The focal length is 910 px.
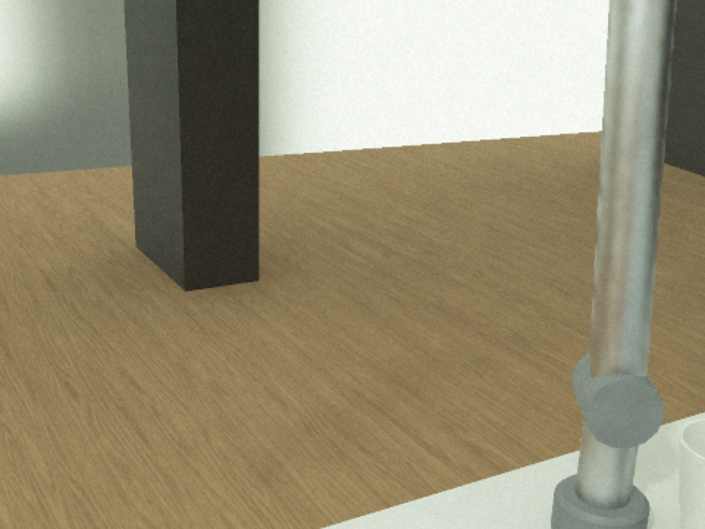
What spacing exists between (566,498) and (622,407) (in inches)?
3.56

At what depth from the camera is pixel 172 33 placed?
270.2 centimetres

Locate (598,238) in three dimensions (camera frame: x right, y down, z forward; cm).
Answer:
(16.2, -1.7, 59.9)

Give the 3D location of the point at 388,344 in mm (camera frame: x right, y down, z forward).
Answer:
(102, 226, 2564)

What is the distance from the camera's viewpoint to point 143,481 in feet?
6.09

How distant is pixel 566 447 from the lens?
6.681ft

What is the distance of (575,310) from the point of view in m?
2.87

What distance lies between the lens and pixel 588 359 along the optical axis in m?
0.65

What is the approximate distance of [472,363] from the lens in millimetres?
2457

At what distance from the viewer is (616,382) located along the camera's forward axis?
60.4 cm

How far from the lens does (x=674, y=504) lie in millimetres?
715

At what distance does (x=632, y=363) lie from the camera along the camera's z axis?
0.61m

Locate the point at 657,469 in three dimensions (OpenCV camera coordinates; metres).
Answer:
(0.259, 0.174, 0.766)
